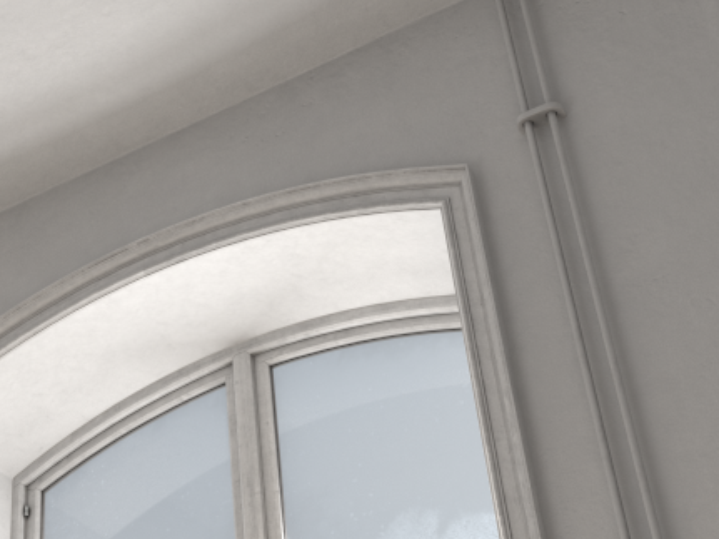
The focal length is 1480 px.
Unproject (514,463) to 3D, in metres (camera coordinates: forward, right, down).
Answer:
(3.44, 0.36, 0.45)

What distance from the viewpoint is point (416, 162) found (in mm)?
4077

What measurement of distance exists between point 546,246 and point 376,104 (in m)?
0.80

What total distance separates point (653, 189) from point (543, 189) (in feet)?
0.90

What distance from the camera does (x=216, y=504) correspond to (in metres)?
4.46

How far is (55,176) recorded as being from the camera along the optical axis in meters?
4.73

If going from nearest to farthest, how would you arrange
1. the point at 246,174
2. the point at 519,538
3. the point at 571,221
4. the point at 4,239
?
the point at 519,538 < the point at 571,221 < the point at 246,174 < the point at 4,239

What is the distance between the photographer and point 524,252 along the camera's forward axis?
375 cm

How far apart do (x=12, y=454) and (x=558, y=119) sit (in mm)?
2113

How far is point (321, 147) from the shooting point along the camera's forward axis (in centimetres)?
428

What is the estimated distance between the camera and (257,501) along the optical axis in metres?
4.33

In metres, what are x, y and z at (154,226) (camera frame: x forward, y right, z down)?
(4.45, -0.62, -0.13)

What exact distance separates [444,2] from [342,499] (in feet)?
4.81

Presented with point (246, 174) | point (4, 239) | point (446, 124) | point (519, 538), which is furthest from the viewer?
point (4, 239)

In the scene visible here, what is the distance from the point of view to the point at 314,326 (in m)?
4.57

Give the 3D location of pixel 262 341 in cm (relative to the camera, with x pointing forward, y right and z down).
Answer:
(464, -31, 23)

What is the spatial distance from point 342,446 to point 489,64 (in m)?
1.18

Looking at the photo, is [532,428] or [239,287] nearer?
[532,428]

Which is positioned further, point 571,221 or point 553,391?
point 571,221

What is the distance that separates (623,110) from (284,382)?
139cm

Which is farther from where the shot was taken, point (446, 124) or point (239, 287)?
point (239, 287)

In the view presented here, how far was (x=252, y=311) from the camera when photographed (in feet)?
14.9

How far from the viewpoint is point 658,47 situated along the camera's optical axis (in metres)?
3.88
